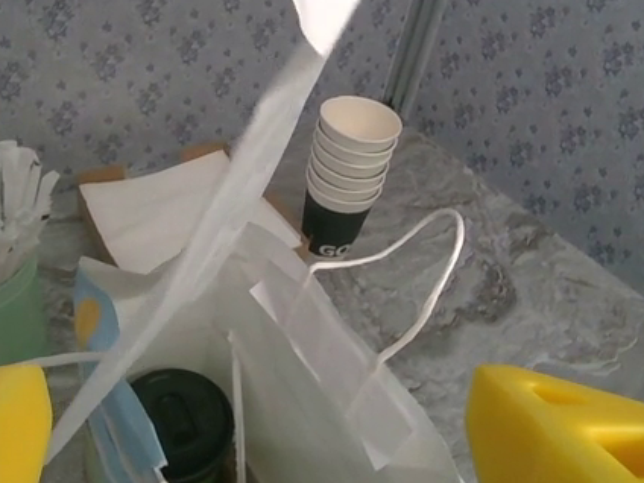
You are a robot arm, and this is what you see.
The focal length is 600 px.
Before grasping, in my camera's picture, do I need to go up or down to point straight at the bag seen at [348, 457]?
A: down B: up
A: down
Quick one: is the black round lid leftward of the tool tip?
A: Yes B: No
A: Yes
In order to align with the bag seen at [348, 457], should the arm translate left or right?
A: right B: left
A: right
